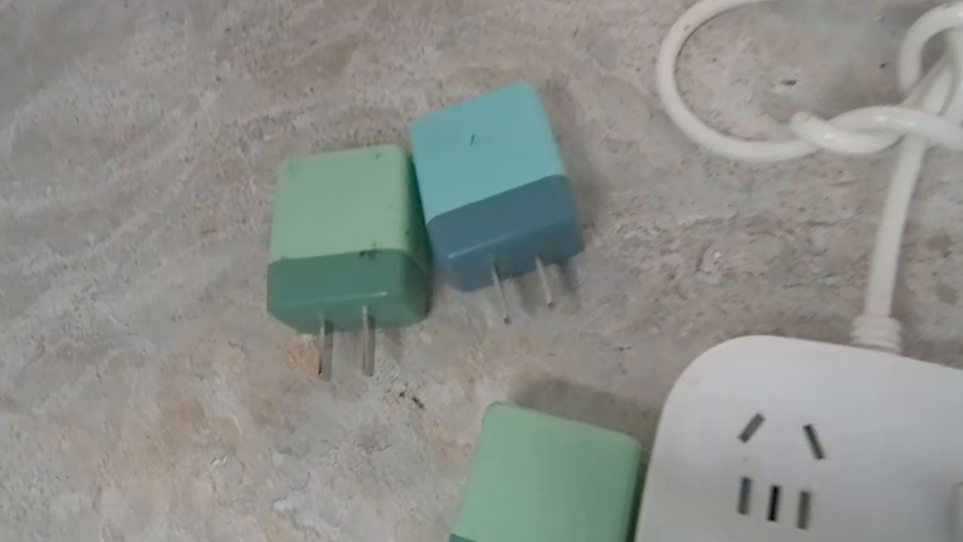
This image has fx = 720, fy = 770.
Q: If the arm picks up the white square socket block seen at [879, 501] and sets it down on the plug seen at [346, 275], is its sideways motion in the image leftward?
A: yes
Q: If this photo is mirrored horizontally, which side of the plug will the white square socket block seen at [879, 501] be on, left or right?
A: left
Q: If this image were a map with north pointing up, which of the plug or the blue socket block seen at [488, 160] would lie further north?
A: the blue socket block
